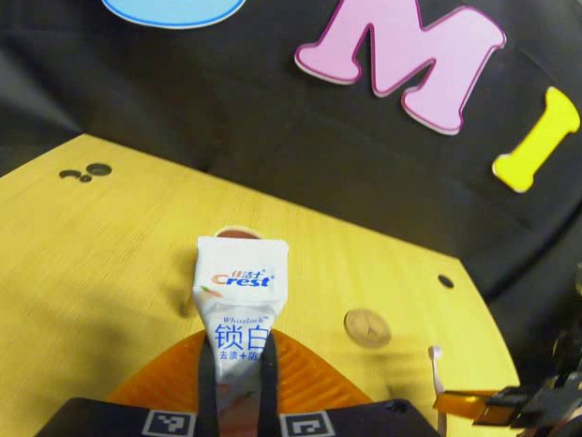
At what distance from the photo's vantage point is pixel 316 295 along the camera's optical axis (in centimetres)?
47.5

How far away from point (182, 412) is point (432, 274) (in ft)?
2.36

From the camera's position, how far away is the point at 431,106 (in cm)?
48.6

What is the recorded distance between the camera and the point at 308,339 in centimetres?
39.3

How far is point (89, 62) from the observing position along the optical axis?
1.399 feet

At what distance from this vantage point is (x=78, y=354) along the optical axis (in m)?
0.23

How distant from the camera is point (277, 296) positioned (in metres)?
0.14

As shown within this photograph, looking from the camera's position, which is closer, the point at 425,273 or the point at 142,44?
the point at 142,44

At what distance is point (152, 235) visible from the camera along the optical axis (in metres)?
0.43

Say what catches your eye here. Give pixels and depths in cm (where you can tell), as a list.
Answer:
- cup [236, 233]
- toothpaste [240, 299]: 13.4 cm

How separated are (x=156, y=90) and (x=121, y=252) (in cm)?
35.9

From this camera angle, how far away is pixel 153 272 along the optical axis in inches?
14.83

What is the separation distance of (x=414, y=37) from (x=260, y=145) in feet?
1.25

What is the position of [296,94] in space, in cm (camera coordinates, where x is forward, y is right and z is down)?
(49.2, 1.7, -24.8)

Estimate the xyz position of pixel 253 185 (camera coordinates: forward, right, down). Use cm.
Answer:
(64.4, -8.1, -8.2)

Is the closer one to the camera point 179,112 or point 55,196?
point 55,196

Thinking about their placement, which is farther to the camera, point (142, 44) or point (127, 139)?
point (127, 139)

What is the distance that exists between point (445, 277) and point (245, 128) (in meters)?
0.63
